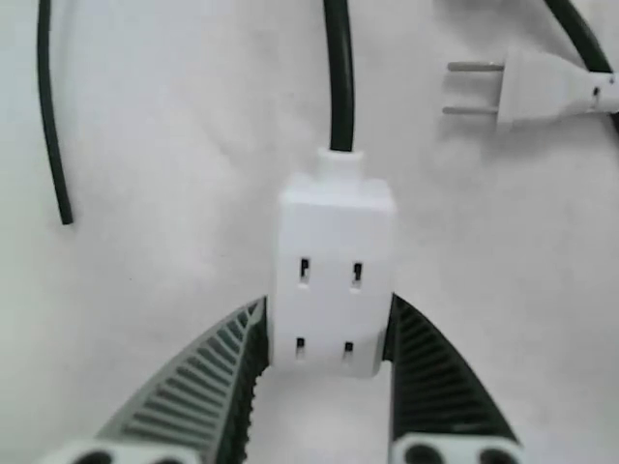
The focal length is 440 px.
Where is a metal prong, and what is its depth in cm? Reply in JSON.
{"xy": [456, 67], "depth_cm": 12.0}
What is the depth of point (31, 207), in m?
0.150
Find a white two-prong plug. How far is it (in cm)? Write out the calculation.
Pixel: (545, 89)
Endpoints: (530, 51), (530, 123)
Apparent size = 123 - 51 = 72 px
Physical size: about 1.9 cm
Depth = focal length * physical size / apparent size = 440 * 1.9 / 72 = 11.6 cm
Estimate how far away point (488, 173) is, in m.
0.126
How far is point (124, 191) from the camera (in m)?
0.143
